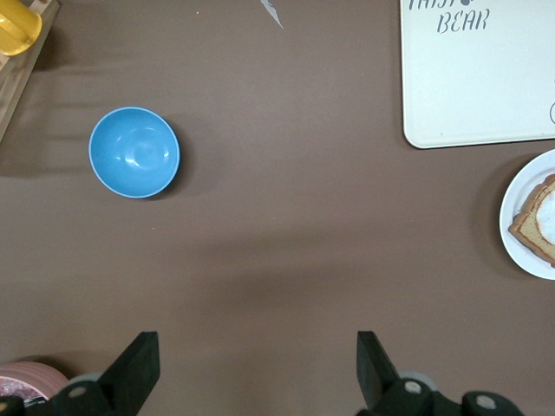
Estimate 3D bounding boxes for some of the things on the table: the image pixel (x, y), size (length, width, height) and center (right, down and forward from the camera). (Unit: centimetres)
blue bowl: [133, 152]; [13.2, 12.5, 4.5]; [-21.8, -8.4, 52.5] cm

